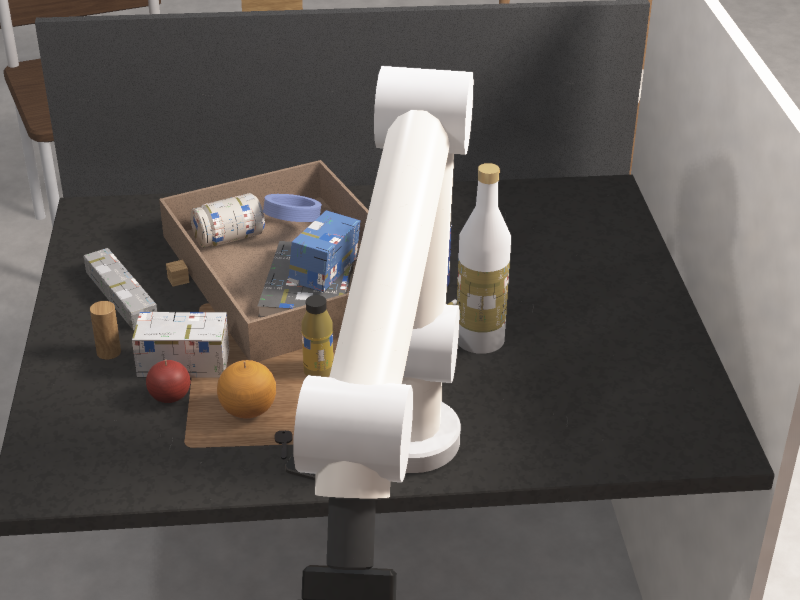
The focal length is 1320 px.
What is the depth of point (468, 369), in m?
1.97
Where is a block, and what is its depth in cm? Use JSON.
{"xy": [177, 273], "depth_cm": 213.6}
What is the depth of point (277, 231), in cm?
227.9
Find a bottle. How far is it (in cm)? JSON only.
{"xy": [483, 269], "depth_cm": 191.6}
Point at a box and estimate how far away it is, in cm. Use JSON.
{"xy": [182, 342], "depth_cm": 191.4}
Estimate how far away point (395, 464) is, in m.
1.34
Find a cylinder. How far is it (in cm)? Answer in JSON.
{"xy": [105, 330], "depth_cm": 195.6}
